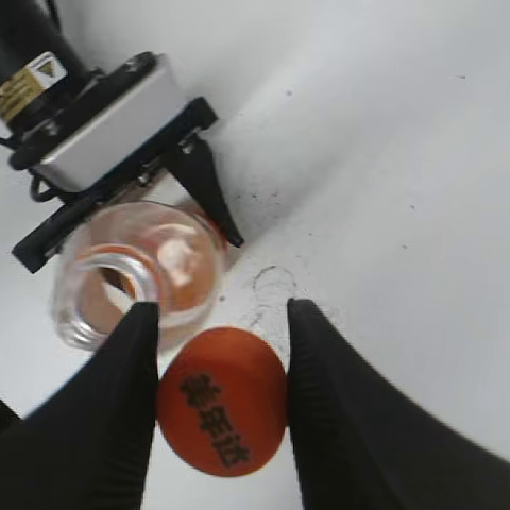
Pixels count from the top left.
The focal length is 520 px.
the cap width, estimated (mm): 27
the cap distance to camera (mm): 104
